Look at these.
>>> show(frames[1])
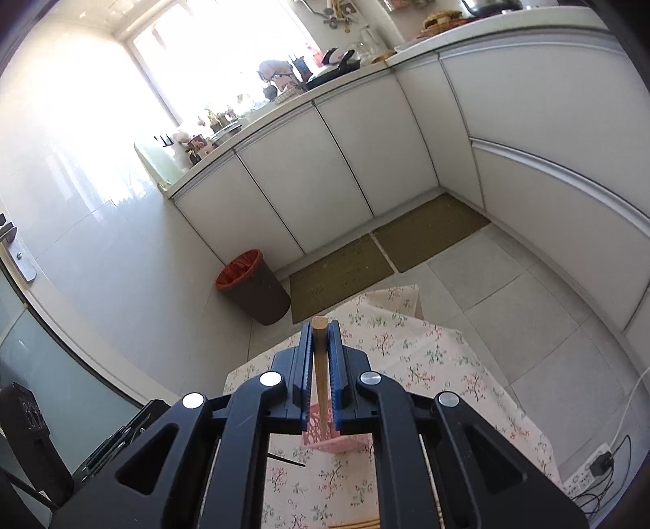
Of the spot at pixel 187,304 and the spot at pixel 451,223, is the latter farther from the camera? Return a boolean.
True
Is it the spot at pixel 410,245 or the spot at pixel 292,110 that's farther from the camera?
spot at pixel 410,245
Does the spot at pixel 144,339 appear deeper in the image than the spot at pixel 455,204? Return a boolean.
False
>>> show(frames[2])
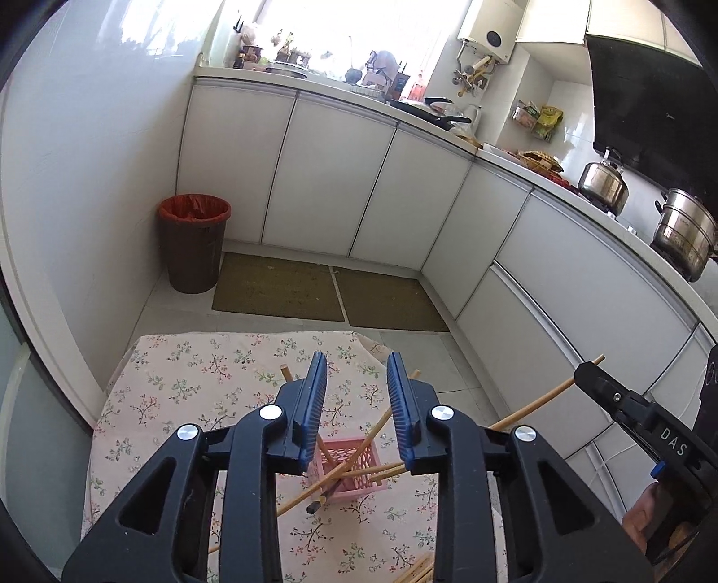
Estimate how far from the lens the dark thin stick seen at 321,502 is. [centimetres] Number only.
20.4
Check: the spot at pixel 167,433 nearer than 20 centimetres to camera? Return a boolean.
False
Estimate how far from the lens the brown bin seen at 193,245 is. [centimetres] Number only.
76.4
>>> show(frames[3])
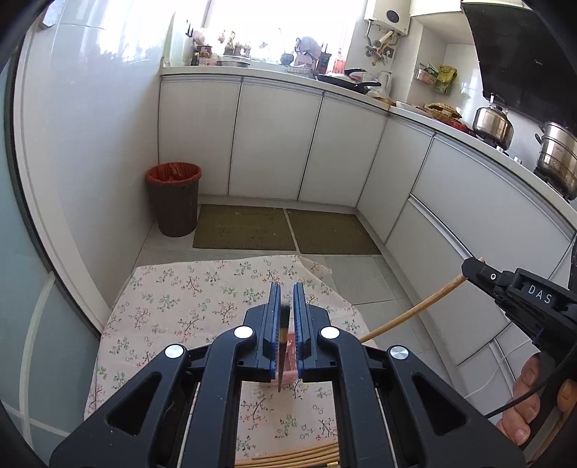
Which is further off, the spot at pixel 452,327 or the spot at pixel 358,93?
spot at pixel 358,93
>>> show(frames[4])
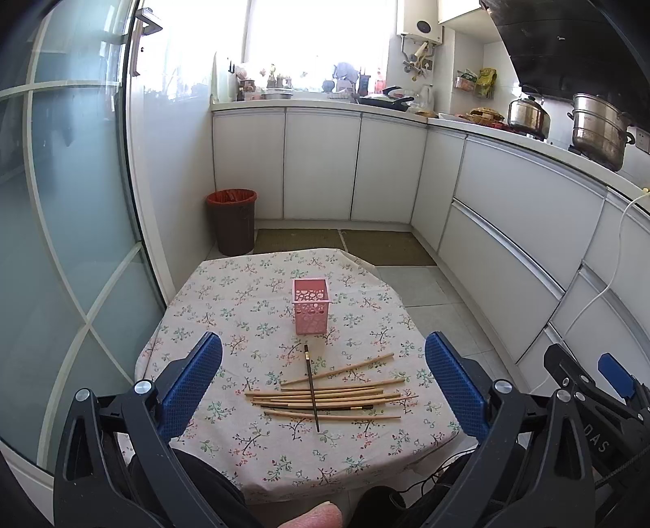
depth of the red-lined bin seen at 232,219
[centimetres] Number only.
113.9
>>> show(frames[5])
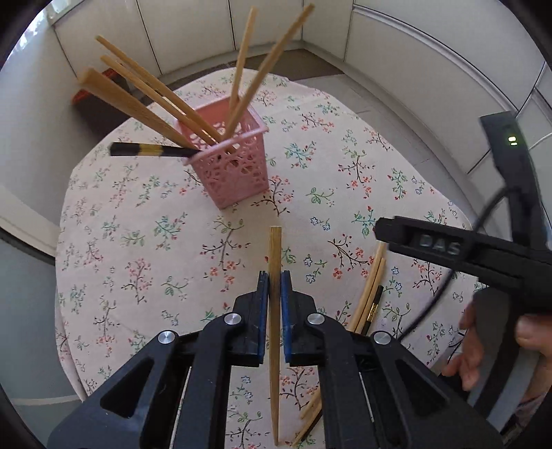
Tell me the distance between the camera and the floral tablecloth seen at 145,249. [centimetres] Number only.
23.4
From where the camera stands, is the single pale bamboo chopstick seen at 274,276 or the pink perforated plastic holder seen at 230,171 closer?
single pale bamboo chopstick
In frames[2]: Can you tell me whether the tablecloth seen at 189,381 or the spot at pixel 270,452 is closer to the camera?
spot at pixel 270,452
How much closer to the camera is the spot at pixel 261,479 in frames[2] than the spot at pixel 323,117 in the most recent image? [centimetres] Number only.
26.1
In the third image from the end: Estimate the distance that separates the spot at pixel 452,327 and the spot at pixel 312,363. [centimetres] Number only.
90.4
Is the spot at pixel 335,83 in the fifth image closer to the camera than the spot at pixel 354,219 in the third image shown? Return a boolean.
True
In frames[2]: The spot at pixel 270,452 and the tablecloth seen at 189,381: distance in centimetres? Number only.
41.8
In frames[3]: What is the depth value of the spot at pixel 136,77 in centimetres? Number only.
51.0
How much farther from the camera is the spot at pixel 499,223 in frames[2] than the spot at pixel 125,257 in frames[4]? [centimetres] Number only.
53.7
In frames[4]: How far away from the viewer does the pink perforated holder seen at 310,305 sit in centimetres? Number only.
49.4
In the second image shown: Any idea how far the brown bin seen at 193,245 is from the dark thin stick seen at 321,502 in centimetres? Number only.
82.7
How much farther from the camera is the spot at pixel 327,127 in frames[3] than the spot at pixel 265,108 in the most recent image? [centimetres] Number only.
72.7
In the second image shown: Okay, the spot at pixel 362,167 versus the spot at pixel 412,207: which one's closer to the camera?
spot at pixel 362,167
